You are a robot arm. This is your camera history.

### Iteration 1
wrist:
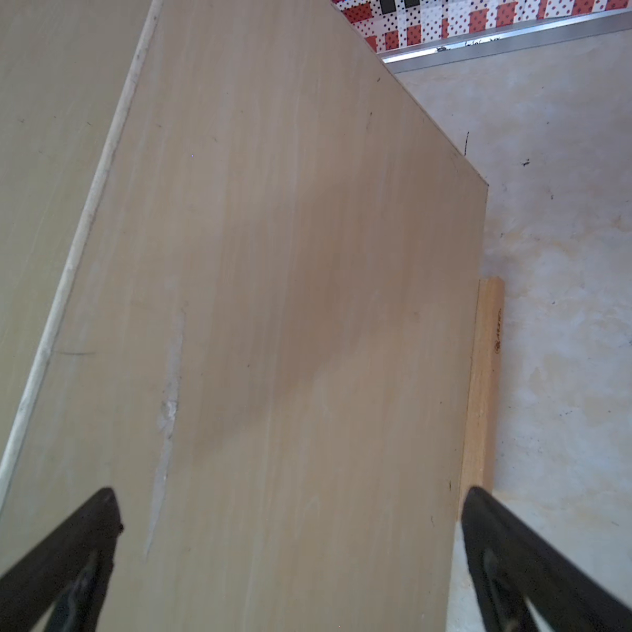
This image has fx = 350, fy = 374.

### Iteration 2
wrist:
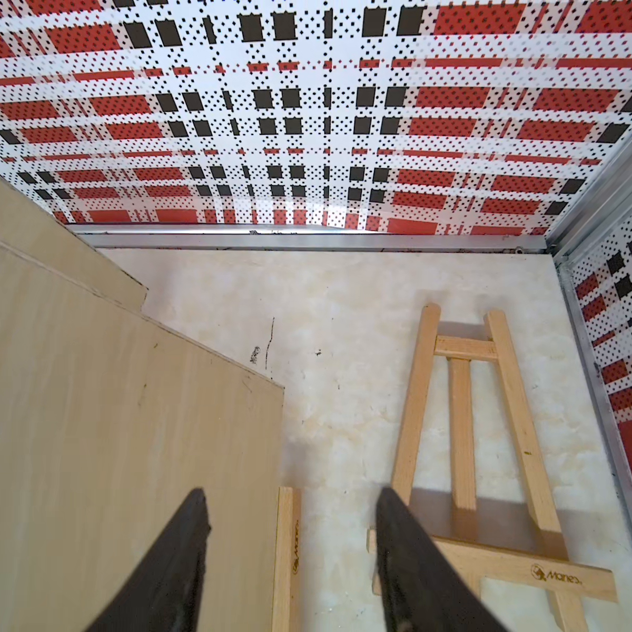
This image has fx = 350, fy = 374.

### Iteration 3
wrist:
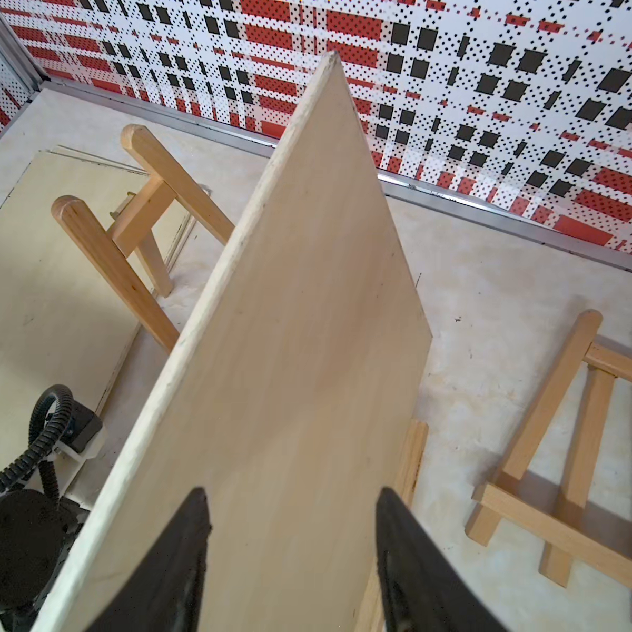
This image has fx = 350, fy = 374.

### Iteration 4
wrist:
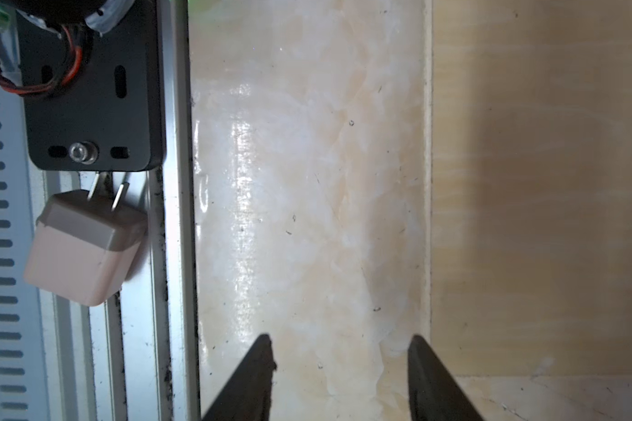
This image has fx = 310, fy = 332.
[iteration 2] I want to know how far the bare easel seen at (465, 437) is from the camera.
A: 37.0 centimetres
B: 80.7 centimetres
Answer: A: 37.0 centimetres
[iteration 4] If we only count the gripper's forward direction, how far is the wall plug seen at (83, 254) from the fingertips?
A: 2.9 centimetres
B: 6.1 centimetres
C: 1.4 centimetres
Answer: B: 6.1 centimetres
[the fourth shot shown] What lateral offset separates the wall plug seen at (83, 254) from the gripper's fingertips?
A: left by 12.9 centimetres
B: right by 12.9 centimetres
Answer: A: left by 12.9 centimetres
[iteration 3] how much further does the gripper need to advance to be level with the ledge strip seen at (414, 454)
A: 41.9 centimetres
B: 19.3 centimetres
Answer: B: 19.3 centimetres
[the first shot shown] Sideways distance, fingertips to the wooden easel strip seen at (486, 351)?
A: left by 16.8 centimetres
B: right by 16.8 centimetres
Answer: B: right by 16.8 centimetres
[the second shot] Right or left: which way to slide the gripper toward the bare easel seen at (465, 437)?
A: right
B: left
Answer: A: right
